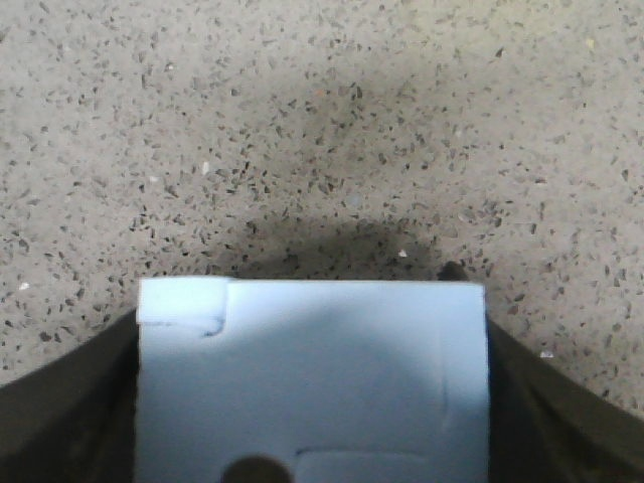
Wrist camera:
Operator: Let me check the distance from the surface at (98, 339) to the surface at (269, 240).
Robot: Roughly 6.7 cm
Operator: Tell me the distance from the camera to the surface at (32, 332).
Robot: Roughly 14.3 cm
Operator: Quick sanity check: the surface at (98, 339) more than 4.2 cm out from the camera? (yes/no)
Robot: Yes
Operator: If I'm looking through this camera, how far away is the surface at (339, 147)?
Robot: Roughly 15.0 cm
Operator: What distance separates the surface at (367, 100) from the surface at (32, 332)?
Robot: Roughly 12.0 cm
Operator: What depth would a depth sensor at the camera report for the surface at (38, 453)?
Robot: Roughly 6.1 cm
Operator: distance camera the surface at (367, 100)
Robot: Roughly 15.2 cm
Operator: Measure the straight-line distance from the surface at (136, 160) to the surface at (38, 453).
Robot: Roughly 10.1 cm
